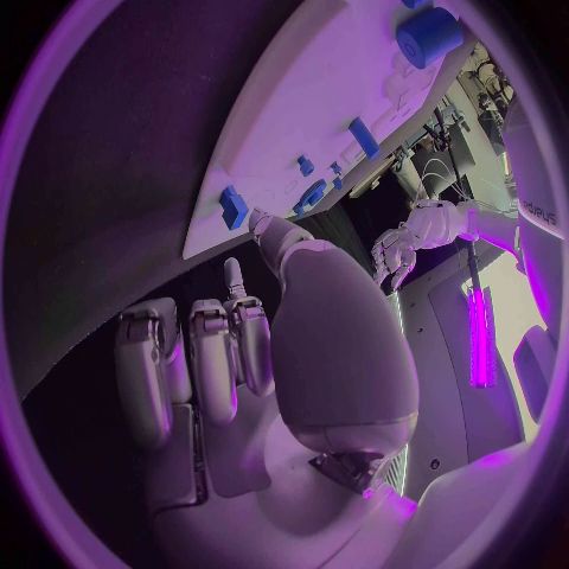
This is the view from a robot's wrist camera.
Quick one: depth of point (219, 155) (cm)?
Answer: The camera is 8.7cm from point (219, 155).
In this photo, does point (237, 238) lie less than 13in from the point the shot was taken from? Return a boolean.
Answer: True
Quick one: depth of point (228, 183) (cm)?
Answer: About 11.8cm from the camera.
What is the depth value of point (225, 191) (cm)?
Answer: Approximately 12.2cm.
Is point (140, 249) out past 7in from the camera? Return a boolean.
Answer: False
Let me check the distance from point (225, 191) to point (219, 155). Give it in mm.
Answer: I'd say 36mm.
